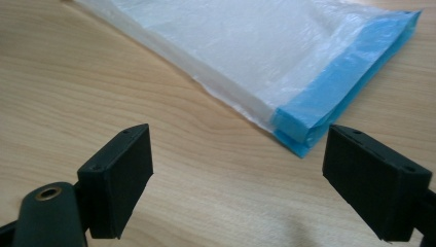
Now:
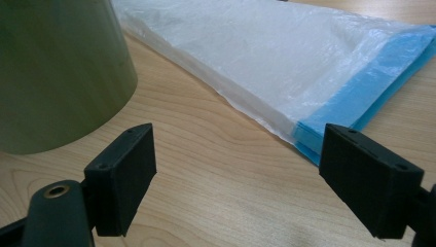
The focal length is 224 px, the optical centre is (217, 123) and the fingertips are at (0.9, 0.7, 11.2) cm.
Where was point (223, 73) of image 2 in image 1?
[199, 57]
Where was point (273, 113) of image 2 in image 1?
[251, 100]
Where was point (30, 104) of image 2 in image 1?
out of view
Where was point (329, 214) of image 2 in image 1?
[308, 203]
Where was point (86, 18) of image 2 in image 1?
out of view
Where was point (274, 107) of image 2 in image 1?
[252, 93]
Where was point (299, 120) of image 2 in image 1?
[278, 107]
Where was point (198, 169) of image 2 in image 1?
[172, 161]
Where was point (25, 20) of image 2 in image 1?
out of view
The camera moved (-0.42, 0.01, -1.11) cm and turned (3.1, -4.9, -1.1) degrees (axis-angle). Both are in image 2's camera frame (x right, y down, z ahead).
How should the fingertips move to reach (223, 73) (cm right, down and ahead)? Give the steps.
Match in image 1: (199, 57)
Lens distortion: small
With the camera's turn undone = (199, 57) rotated by (-3.1, 4.9, 1.1) degrees = (219, 70)
Shift in x = 219 − 223 = -4 px, too small to triangulate
Depth by eye ≈ 23.9 cm
Right of the camera = (x − centre x) × depth ÷ focal length = (223 − 217) × 23.9 ÷ 224 = 0.6 cm
Down from the camera = (y − centre y) × depth ÷ focal length = (73 − 123) × 23.9 ÷ 224 = -5.3 cm
From the fingertips = (right, down, depth) − fingertips = (0.6, -5.3, 23.9) − (0.9, 0.7, 11.2) = (-0.3, -6.0, 12.7) cm
Between the fingers? no
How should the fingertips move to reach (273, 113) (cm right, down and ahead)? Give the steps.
Match in image 1: (251, 100)
Lens distortion: small
With the camera's turn undone = (251, 100) rotated by (-3.1, 4.9, 1.1) degrees = (271, 113)
Shift in x = 271 − 273 = -2 px, too small to triangulate
Depth by eye ≈ 18.6 cm
Right of the camera = (x − centre x) × depth ÷ focal length = (273 − 217) × 18.6 ÷ 224 = 4.7 cm
Down from the camera = (y − centre y) × depth ÷ focal length = (113 − 123) × 18.6 ÷ 224 = -0.8 cm
From the fingertips = (right, down, depth) − fingertips = (4.7, -0.8, 18.6) − (0.9, 0.7, 11.2) = (3.8, -1.5, 7.4) cm
Between the fingers? no
